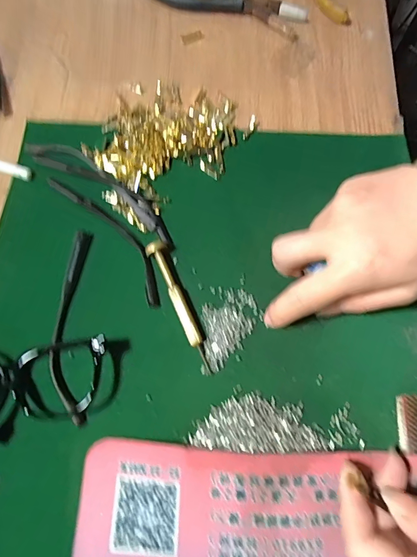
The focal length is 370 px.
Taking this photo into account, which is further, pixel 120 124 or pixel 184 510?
pixel 120 124

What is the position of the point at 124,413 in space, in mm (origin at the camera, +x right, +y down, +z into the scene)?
(-54, 86, 234)

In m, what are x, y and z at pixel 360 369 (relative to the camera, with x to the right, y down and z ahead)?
(0.100, 0.060, 0.241)

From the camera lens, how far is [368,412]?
0.231 metres

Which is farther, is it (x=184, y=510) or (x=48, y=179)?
(x=48, y=179)

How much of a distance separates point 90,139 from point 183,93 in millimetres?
89

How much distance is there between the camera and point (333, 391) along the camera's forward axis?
0.774 ft

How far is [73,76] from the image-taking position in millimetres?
323

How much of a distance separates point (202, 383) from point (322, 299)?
0.095 metres

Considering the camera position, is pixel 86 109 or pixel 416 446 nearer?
pixel 416 446

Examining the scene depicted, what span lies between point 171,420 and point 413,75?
1347mm

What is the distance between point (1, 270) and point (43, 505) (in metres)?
0.160

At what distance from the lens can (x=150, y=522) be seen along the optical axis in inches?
8.41

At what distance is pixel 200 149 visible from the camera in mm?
289

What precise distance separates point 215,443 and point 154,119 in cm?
24.6

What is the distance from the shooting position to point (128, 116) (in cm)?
30.3

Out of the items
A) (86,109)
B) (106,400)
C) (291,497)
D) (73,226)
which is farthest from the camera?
(86,109)

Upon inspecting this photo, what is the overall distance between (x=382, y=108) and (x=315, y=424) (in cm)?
25.6

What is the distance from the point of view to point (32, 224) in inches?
11.01

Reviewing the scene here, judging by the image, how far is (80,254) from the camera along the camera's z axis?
263mm

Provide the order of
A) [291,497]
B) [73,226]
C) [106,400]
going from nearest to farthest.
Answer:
[291,497]
[106,400]
[73,226]

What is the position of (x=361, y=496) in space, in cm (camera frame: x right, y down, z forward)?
(8.0, 11.4, 19.1)

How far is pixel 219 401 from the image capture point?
0.773ft
